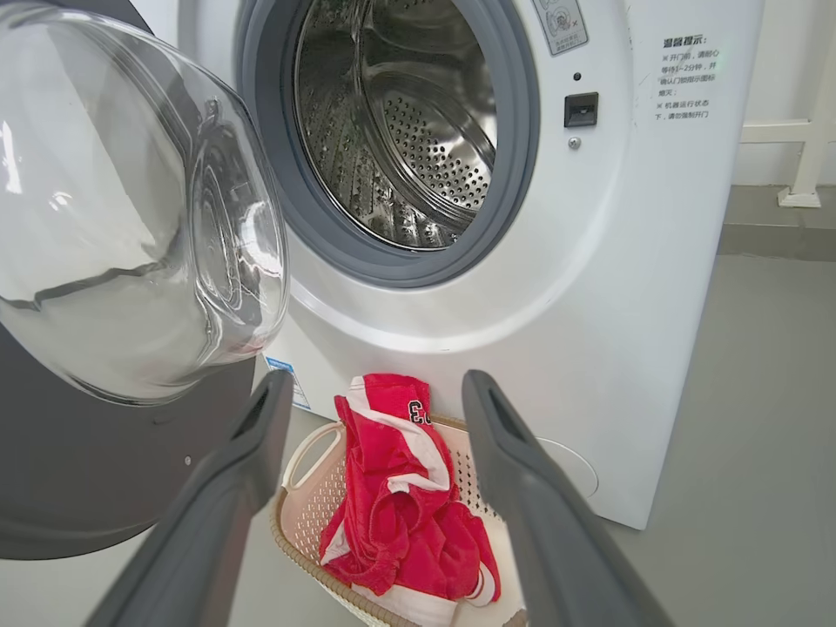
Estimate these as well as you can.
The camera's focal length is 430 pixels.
- closest to cam between the printed notice @ (691, 57) and the white railing?
- the printed notice
- Please work out how wide the printed notice @ (691, 57) is. I need it in m.
- 0.032 meters
- How far would I have to move to get from the basket @ (307, 499) to the white railing @ (787, 133) in a straight line (m)?
- 1.300 meters
